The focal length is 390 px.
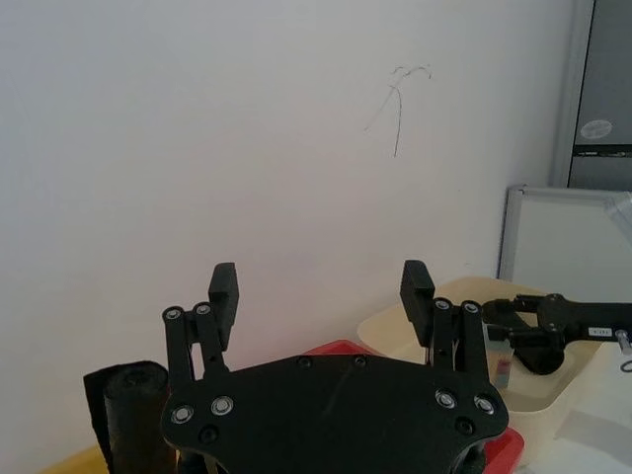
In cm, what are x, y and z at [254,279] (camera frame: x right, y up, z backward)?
(-7.4, -5.0, -47.5)

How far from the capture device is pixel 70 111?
0.33 metres

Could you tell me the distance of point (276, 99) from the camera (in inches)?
18.25

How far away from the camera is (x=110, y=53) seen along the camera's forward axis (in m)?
0.34

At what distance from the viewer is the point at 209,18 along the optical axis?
1.288 feet

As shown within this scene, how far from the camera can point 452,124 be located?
2.417ft

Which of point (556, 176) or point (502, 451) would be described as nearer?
point (502, 451)

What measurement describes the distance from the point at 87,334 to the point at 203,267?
12.6 centimetres

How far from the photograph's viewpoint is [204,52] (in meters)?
0.40

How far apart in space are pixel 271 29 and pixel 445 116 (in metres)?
0.40

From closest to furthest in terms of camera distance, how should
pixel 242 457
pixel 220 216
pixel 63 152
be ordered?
pixel 242 457 < pixel 63 152 < pixel 220 216

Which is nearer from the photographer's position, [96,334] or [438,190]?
[96,334]

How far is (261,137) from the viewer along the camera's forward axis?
1.499ft

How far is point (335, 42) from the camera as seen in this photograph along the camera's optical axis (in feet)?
1.68

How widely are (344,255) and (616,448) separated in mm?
449

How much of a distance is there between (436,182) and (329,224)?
0.29 meters

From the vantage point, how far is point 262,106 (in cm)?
45.2

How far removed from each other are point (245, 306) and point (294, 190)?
0.523 ft

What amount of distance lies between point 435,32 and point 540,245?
550mm

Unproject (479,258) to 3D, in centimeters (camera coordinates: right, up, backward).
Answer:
(38.5, -4.6, -90.8)

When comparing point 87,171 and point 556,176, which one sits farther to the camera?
point 556,176

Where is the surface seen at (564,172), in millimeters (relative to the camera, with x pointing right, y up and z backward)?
(726, 194, -1122)

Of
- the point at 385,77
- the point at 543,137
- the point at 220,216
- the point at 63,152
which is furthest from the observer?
the point at 543,137
